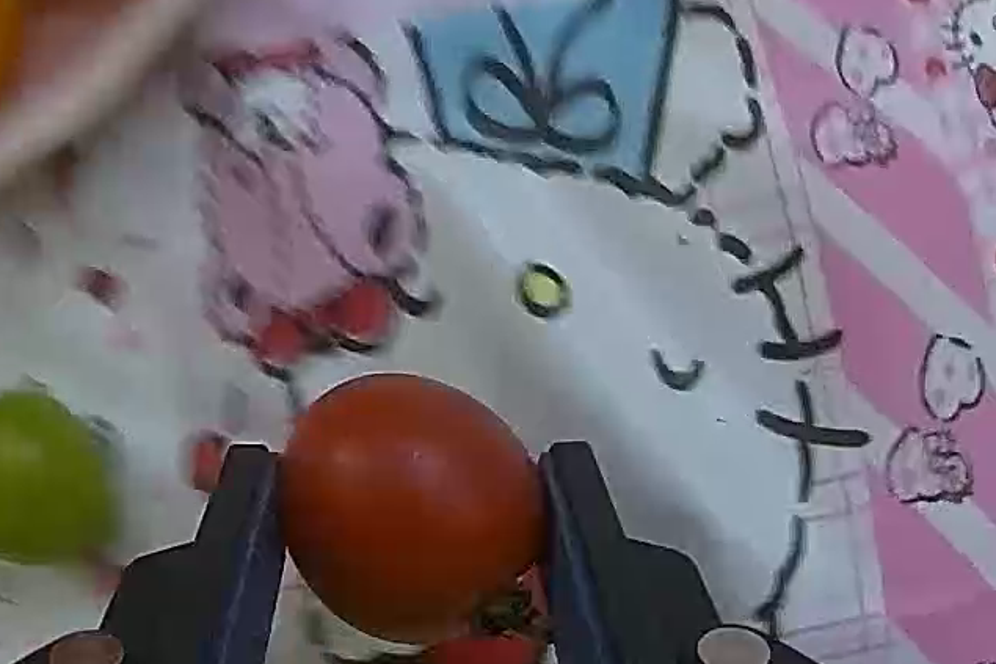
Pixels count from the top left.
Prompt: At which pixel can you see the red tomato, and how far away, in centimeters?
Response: (410, 499), 10.9 cm

